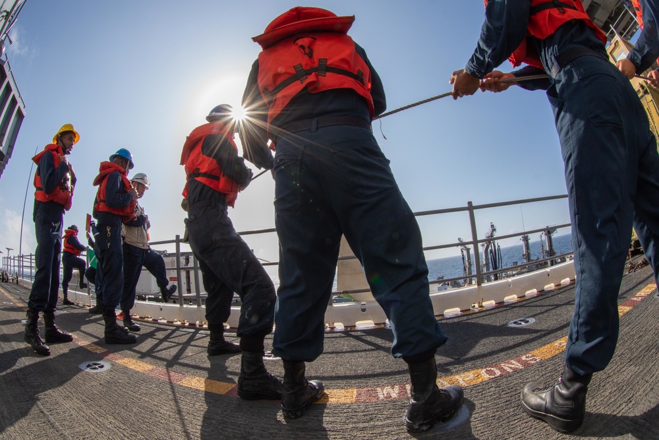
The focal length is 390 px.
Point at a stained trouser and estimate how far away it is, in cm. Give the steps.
Position in the image: (370, 226)
Edges: (316, 131), (393, 355)
Size in the image = √((393 - 316)² + (355 - 131)²) = 237 px
Physical size ≈ 84.2 cm
Depth = focal length × physical size / size in the image = 390 × 84.2 / 237 = 138.6 cm
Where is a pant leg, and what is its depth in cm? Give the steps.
Position in the image: (598, 198)
Edges: (595, 59), (598, 370)
Size in the image = √((598 - 595)² + (370 - 59)²) = 311 px
Physical size ≈ 92.9 cm
Depth = focal length × physical size / size in the image = 390 × 92.9 / 311 = 116.5 cm
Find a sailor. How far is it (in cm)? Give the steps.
Position in the image: (337, 201)
Edges: (290, 10), (409, 429)
Size in the image = √((409 - 290)² + (429 - 10)²) = 436 px
Physical size ≈ 161.3 cm
Depth = focal length × physical size / size in the image = 390 × 161.3 / 436 = 144.3 cm
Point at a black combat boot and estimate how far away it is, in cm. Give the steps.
Position in the image: (558, 400)
Edges: (522, 408), (585, 396)
Size in the image = √((585 - 522)² + (408 - 396)²) = 64 px
Physical size ≈ 19.0 cm
Depth = focal length × physical size / size in the image = 390 × 19.0 / 64 = 115.8 cm
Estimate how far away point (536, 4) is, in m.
1.319
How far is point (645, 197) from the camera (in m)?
1.246
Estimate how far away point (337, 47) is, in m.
1.504
